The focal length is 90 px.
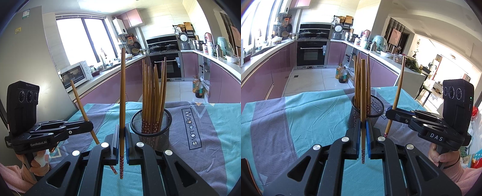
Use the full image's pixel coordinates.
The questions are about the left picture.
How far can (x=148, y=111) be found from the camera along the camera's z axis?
0.648 ft

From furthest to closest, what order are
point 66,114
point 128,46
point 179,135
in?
point 128,46 > point 66,114 > point 179,135

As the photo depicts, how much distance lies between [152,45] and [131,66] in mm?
1323

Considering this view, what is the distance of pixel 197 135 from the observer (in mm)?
170

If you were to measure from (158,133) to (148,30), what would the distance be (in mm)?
2876

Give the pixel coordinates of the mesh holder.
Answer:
[151, 131]

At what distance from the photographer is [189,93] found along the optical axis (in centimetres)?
141.6

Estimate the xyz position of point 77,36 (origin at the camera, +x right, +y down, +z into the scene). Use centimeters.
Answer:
(-80.5, -124.2, 121.7)

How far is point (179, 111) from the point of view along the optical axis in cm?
27.0

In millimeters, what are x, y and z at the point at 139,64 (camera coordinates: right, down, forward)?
(388, -831, 1774)

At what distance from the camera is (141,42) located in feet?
7.281

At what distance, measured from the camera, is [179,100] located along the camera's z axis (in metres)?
1.370

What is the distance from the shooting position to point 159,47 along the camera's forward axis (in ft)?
6.050

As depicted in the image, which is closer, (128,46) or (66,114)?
(66,114)

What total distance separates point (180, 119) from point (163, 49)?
7.486ft

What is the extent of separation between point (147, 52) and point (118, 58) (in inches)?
33.65

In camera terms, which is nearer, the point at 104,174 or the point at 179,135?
the point at 104,174

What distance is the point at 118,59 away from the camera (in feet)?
6.815
